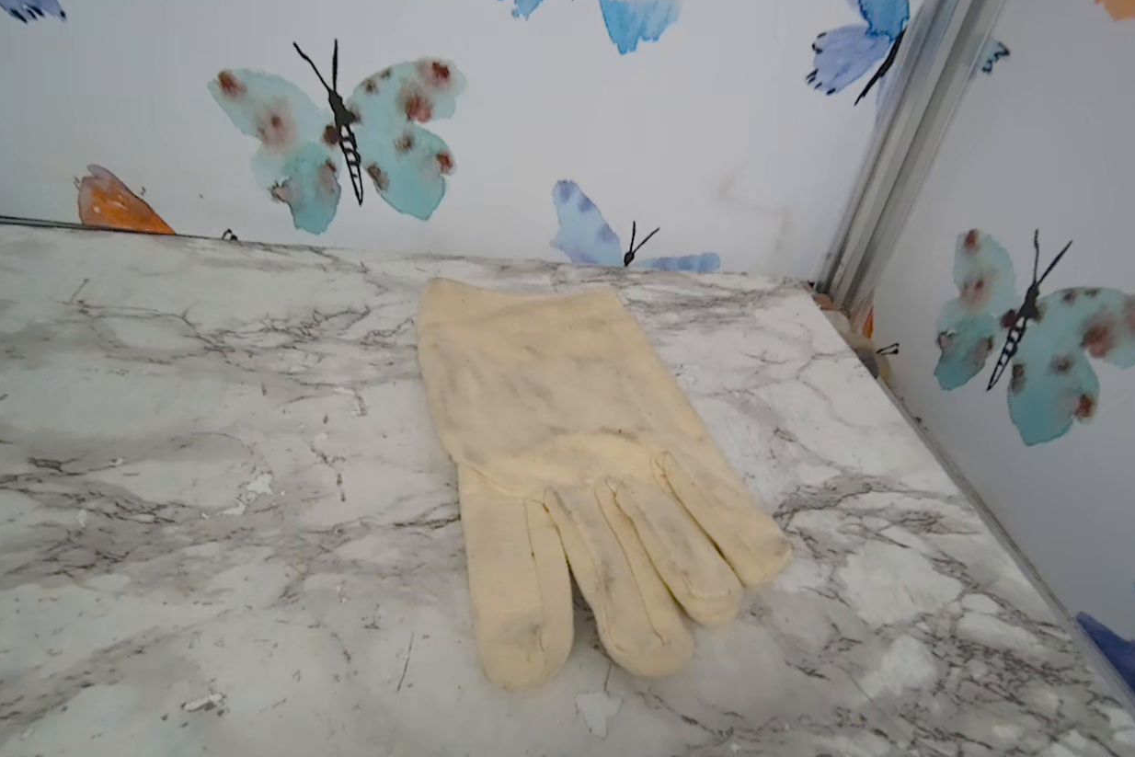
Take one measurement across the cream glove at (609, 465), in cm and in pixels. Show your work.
Actual size ~ 12.3 cm
Edge pixels: (459, 496), (714, 444)
Size in the image = sqrt((714 - 459)**2 + (496 - 444)**2) = 260 px
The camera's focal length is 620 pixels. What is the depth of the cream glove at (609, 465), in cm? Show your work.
Distance from the camera = focal length * actual size / size in the image = 620 * 12.3 / 260 = 29.3 cm
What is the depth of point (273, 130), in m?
0.393
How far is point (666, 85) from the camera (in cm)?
40.3
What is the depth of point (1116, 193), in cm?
31.4
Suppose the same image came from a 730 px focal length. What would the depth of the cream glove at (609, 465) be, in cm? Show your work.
Distance from the camera = focal length * actual size / size in the image = 730 * 12.3 / 260 = 34.5 cm
